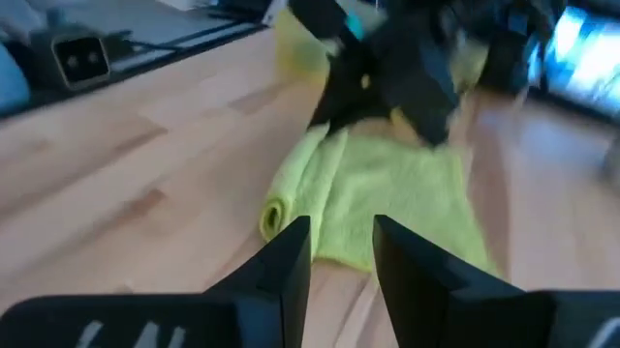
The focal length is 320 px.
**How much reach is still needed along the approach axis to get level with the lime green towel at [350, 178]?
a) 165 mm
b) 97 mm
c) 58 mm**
a)

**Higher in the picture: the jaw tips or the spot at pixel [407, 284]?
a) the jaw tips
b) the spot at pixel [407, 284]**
a)

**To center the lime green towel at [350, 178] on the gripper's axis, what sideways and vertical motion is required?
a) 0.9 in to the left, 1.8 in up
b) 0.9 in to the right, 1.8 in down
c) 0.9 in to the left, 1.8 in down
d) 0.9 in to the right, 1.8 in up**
b)

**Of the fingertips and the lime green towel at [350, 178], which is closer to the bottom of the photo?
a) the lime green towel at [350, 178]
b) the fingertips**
b)

